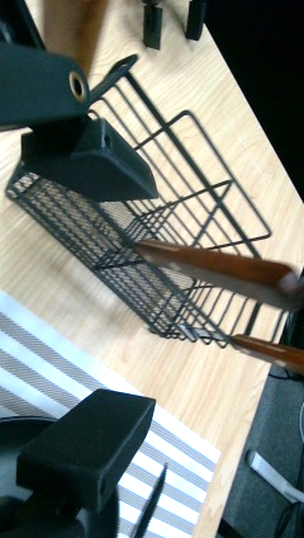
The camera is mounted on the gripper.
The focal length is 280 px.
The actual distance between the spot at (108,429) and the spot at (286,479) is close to 76.3 in.
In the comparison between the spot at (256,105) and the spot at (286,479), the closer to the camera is the spot at (256,105).
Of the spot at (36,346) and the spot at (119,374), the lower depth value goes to the spot at (36,346).
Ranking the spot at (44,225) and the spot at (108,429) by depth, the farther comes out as the spot at (44,225).
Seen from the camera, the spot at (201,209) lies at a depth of 15.4 in.
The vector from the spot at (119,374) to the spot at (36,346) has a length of 3.7 in.
